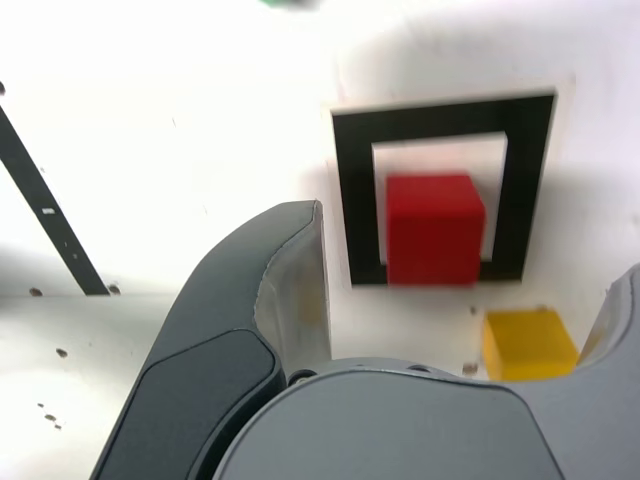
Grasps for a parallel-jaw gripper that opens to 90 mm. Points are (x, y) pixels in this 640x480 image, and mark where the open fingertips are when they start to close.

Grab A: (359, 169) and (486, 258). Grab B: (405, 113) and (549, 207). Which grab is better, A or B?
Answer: A

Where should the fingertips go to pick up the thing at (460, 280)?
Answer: [[363, 219], [492, 215]]

